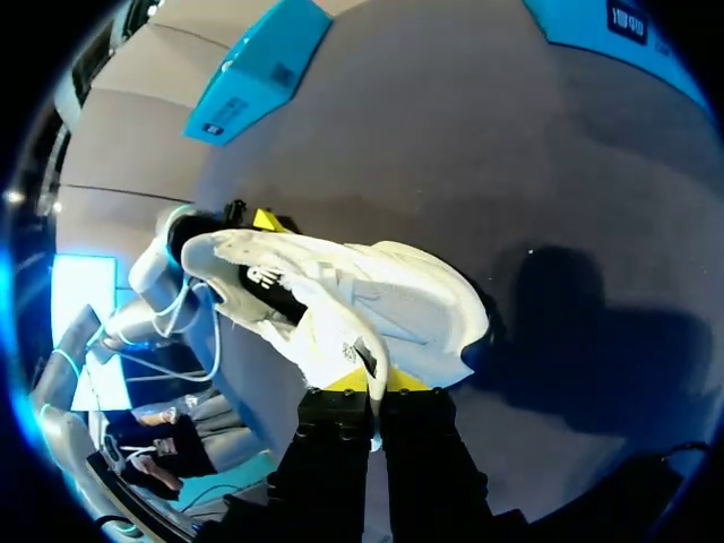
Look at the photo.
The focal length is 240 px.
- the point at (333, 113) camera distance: 0.253 metres
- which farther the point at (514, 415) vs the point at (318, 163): The point at (318, 163)
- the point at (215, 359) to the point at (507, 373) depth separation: 0.276 metres
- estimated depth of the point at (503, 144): 0.149 metres
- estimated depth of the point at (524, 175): 0.142 metres
